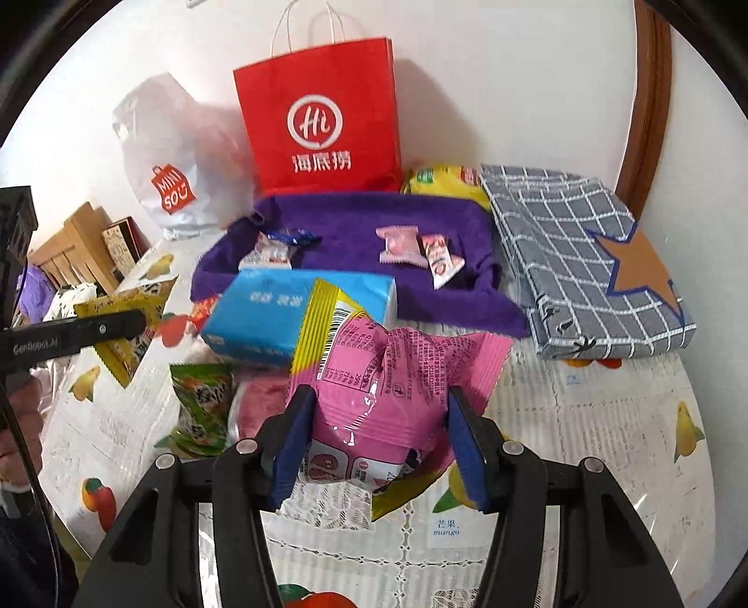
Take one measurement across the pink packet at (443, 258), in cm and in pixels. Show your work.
True size ≈ 3.0 cm
Opposite edges: (428, 263), (456, 255)
Apparent size = √((456 − 428)² + (263 − 255)²) = 29 px
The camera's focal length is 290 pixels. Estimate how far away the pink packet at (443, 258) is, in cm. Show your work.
Distance from the camera = focal length × true size ÷ apparent size = 290 × 3.0 ÷ 29 = 30.0 cm
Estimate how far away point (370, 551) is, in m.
0.142
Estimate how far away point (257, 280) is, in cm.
24.0
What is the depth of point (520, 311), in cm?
25.4
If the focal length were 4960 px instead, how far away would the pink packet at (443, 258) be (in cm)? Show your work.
Distance from the camera = focal length × true size ÷ apparent size = 4960 × 3.0 ÷ 29 = 513.1 cm
